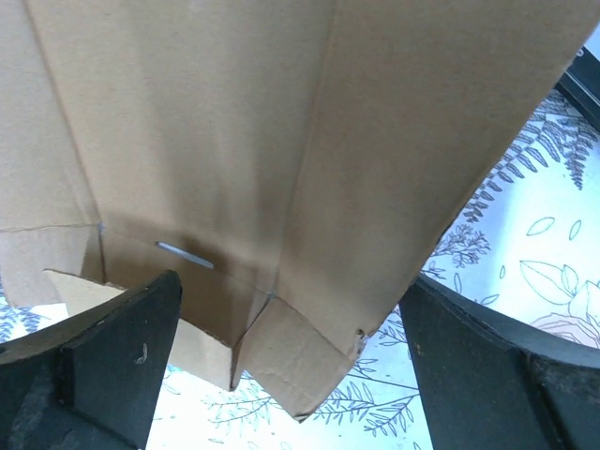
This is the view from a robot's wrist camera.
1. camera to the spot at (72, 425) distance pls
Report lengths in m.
From the viewpoint of this photo, the spot at (72, 425) is 0.076 m away.
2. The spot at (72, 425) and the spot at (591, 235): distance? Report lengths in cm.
A straight line from the spot at (72, 425) to the spot at (591, 235) would be 19.2 cm long.
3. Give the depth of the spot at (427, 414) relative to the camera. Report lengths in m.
The z-distance from the camera to the spot at (427, 414) is 0.120 m.
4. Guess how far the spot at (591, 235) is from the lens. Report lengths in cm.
The range from the camera to the spot at (591, 235) is 16.9 cm.
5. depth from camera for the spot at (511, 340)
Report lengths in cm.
The spot at (511, 340) is at a depth of 8.1 cm.
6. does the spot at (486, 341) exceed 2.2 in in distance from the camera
Yes.
